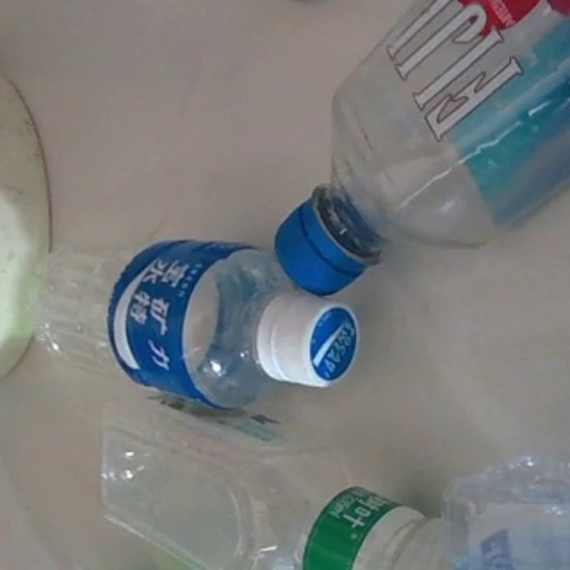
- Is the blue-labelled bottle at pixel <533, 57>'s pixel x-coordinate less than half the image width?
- no
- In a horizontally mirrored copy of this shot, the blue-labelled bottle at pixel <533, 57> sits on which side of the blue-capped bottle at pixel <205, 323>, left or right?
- left
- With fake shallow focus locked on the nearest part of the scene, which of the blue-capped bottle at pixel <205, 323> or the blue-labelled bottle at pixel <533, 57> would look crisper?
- the blue-labelled bottle
